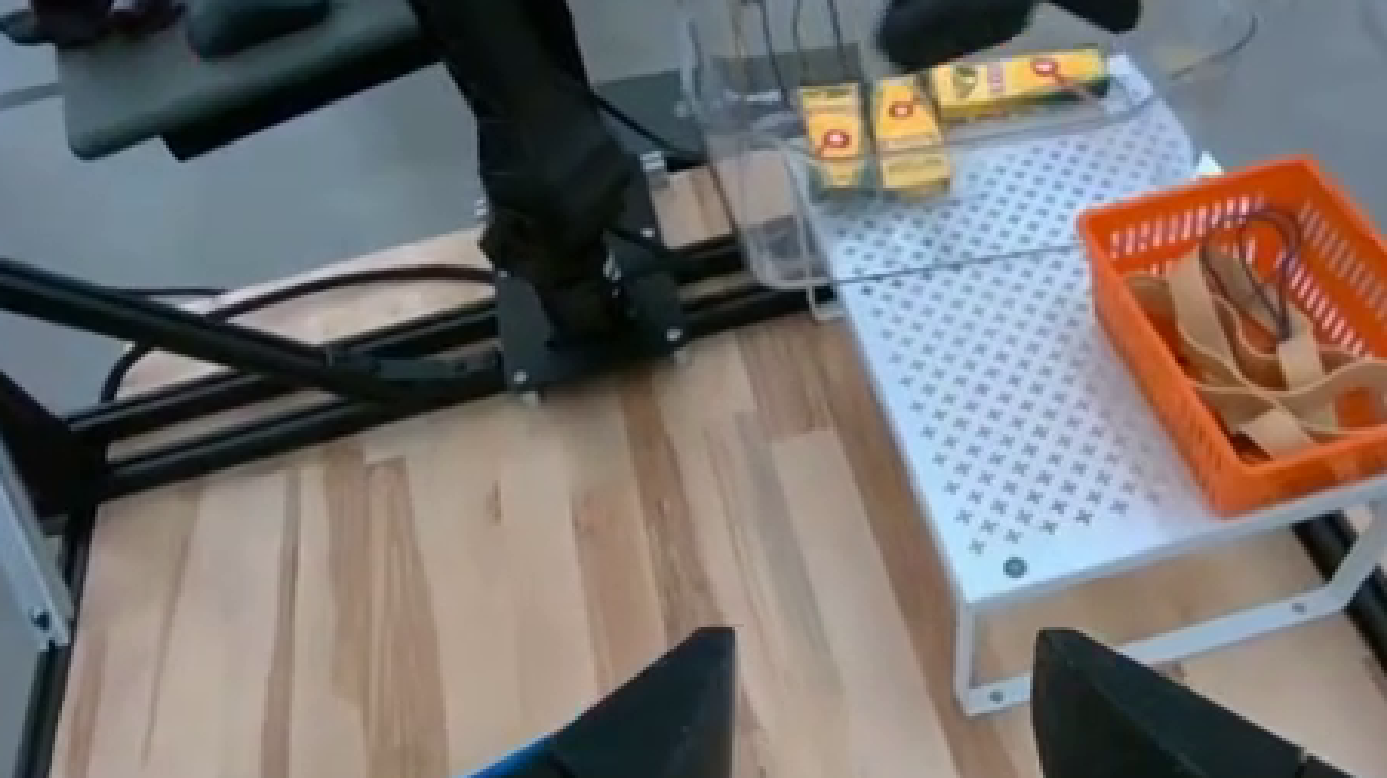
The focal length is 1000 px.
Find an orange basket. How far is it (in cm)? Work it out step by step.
Pixel: (1360, 293)
Opposite edges: (1198, 182), (1379, 472)
Span in the image = sqrt((1379 - 1198)^2 + (472 - 182)^2) = 342 px
Physical span ≈ 15.4 cm
Distance from the camera = focal length * physical span / span in the image = 1000 * 15.4 / 342 = 45.0 cm
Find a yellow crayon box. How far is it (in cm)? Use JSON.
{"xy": [997, 87], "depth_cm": 58.6}
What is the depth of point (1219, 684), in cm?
52.3
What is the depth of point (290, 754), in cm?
56.0
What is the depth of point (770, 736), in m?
0.54
